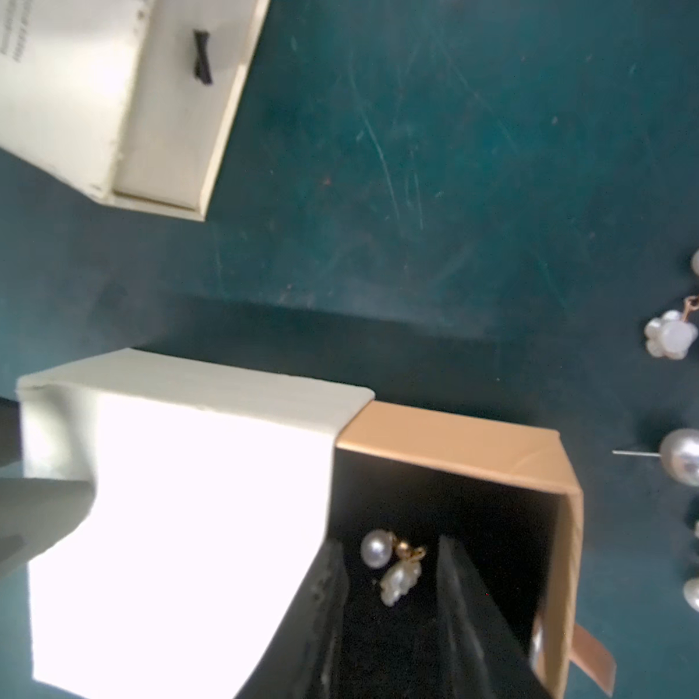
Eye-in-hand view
**Along the approach direction, how far must the gripper still advance to reach the jewelry box located at (186, 519)?**
About 1.0 centimetres along the axis.

**what in-plane offset gets the end effector aligned with the jewelry box located at (186, 519) in the wrist cam view**
That's 5.0 centimetres to the left and 0.3 centimetres up.

